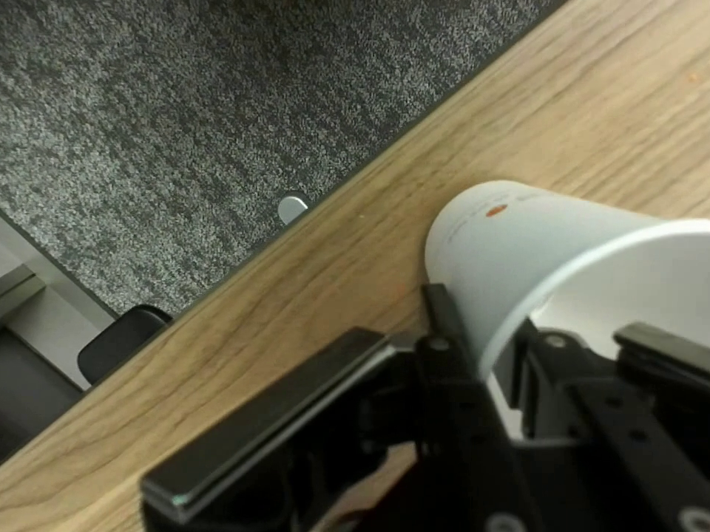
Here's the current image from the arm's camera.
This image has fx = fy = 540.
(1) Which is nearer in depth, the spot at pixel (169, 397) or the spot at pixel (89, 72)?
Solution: spot at pixel (169, 397)
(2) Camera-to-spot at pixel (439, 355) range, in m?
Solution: 0.121
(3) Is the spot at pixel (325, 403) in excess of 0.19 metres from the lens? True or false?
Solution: false
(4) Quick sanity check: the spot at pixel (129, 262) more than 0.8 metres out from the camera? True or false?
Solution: true
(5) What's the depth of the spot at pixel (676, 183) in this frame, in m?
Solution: 0.217
